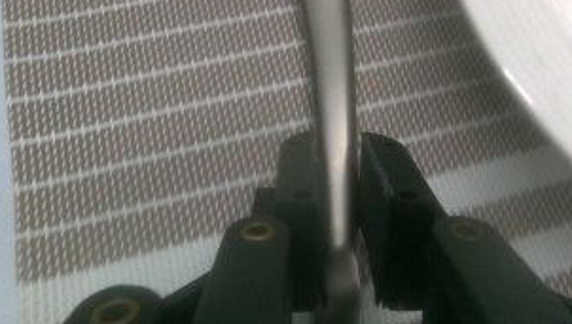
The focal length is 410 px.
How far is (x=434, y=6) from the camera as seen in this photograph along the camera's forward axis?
130mm

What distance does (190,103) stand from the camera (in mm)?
118

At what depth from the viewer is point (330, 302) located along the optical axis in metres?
0.09

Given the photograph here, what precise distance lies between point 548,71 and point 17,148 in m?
0.14

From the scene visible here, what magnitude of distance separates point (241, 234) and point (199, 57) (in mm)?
70

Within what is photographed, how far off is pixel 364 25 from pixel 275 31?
1.11 inches

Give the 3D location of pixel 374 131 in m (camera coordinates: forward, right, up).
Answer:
(0.104, 0.023, 0.008)

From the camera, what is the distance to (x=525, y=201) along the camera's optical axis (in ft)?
0.37

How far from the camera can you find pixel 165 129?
11.6cm

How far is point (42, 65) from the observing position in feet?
0.39

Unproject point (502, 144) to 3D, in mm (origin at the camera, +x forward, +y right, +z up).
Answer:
(118, 64, 5)

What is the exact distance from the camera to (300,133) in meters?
0.11

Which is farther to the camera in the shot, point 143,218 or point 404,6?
point 404,6

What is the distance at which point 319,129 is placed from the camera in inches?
4.02

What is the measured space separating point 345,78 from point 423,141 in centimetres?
2.9

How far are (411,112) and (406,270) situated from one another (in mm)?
59

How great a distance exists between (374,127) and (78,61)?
8.7cm

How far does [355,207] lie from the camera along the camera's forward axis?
93 mm

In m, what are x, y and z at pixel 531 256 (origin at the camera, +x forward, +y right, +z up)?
(0.110, 0.066, -0.026)
